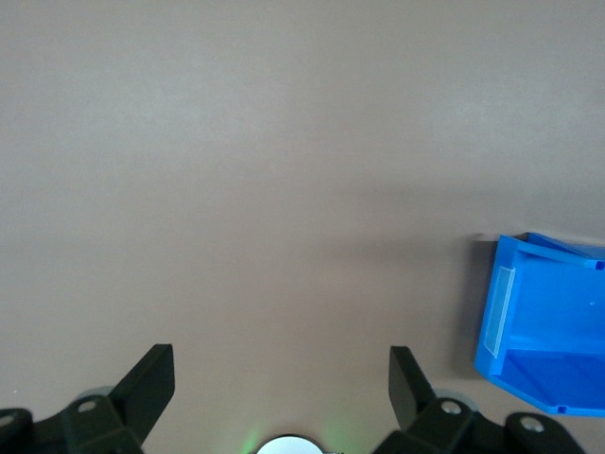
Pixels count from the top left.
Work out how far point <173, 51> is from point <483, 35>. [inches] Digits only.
18.8

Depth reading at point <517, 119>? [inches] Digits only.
22.9

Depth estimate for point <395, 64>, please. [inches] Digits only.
22.2

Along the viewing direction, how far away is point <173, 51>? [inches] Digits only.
22.2

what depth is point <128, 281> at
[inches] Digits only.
25.4

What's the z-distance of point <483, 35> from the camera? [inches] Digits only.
21.8

